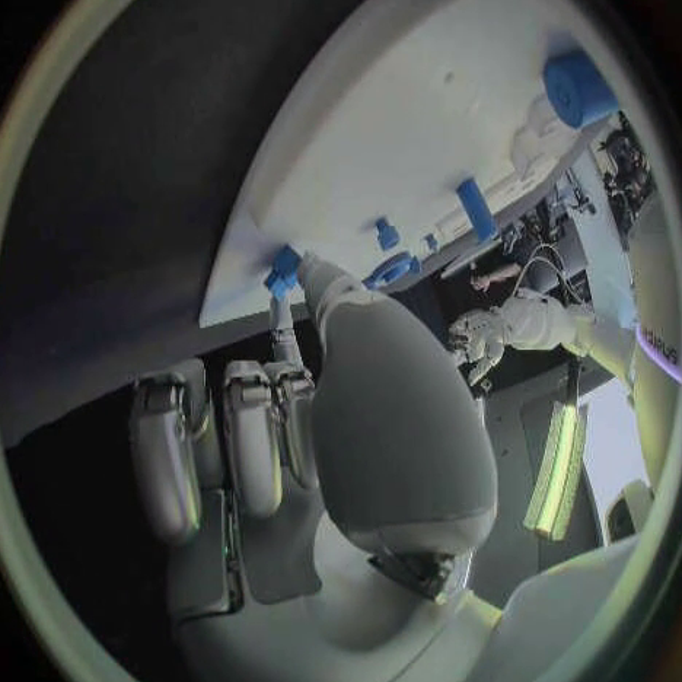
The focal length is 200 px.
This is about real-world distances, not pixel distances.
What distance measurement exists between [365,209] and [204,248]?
0.273 ft

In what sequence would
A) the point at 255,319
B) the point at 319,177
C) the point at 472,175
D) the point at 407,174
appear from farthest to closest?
the point at 255,319 → the point at 472,175 → the point at 407,174 → the point at 319,177

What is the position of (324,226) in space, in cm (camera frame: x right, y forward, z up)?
(-0.8, 9.0, 4.5)

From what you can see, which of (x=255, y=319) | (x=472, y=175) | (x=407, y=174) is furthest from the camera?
(x=255, y=319)

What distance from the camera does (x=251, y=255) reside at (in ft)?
0.325

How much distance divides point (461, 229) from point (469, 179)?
17.8 cm

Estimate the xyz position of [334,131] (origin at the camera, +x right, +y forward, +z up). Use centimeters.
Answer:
(-0.1, 4.3, 4.7)

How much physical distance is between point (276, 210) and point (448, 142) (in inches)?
3.13

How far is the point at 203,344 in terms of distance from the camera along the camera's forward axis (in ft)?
0.587

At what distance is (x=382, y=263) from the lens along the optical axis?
0.253 meters

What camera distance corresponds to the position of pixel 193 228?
0.214ft

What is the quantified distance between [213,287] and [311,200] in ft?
0.254

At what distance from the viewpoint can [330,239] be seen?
10.6cm

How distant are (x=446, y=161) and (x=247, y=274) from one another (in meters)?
0.128

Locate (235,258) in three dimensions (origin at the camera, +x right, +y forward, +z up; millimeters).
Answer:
(-56, 92, 35)

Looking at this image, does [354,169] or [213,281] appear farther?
[213,281]

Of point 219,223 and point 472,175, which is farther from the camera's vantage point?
point 472,175

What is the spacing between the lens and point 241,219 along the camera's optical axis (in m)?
0.071

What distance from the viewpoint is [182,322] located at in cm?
12.1

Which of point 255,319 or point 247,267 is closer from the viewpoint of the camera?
point 247,267

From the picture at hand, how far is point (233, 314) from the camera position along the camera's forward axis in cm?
15.5

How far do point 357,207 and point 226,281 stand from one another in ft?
0.276

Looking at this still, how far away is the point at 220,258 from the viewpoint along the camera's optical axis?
0.278 ft
